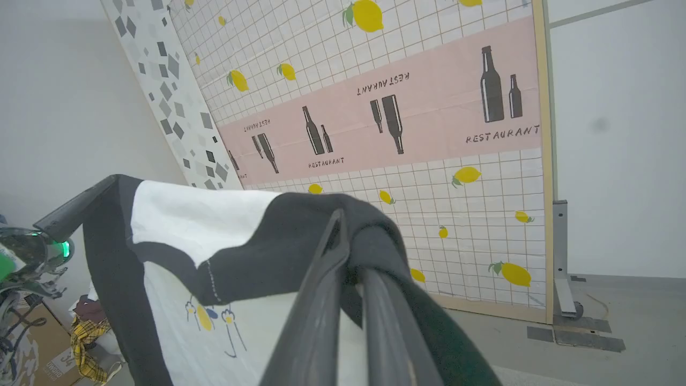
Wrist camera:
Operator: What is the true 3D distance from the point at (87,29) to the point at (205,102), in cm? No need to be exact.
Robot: 84 cm.
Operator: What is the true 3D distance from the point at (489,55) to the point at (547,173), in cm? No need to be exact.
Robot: 34 cm.
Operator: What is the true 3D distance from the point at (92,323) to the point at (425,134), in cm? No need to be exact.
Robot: 168 cm.
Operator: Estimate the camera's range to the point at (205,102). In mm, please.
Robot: 1242 mm.
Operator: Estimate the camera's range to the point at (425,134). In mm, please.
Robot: 802 mm.
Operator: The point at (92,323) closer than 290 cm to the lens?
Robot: Yes.
